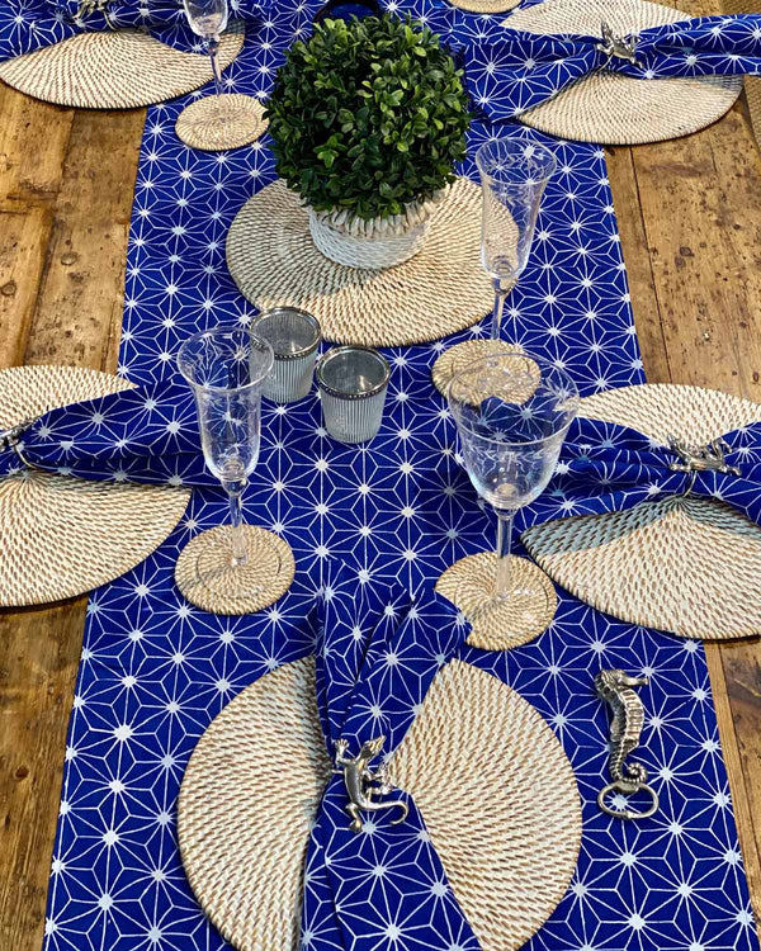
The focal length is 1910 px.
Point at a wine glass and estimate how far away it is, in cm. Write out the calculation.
Pixel: (228, 439)
Edge pixels: (226, 327), (234, 594)
Span in pixels = sqrt((234 - 226)^2 + (594 - 327)^2) = 267 px
Physical span ≈ 23.3 cm
Distance from the camera = focal length * physical span / span in pixels = 1910 * 23.3 / 267 = 166.7 cm
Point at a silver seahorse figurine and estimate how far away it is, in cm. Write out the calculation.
Pixel: (624, 739)
Edge pixels: (619, 670), (629, 818)
Span in pixels = sqrt((629 - 619)^2 + (818 - 670)^2) = 148 px
Physical span ≈ 12.6 cm
Distance from the camera = focal length * physical span / span in pixels = 1910 * 12.6 / 148 = 162.6 cm
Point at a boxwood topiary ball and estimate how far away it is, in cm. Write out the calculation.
Pixel: (368, 116)
Edge pixels: (299, 194), (436, 37)
Span in pixels = sqrt((436 - 299)^2 + (194 - 37)^2) = 208 px
Physical span ≈ 20.4 cm
Distance from the camera = focal length * physical span / span in pixels = 1910 * 20.4 / 208 = 187.3 cm
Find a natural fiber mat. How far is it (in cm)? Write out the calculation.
Pixel: (354, 291)
Edge pixels: (227, 255), (491, 288)
Span in pixels = sqrt((491 - 227)^2 + (288 - 255)^2) = 266 px
Physical span ≈ 27.8 cm
Distance from the camera = focal length * physical span / span in pixels = 1910 * 27.8 / 266 = 199.6 cm
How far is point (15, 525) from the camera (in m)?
1.77
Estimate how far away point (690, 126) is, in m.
2.22
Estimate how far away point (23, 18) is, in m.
2.34
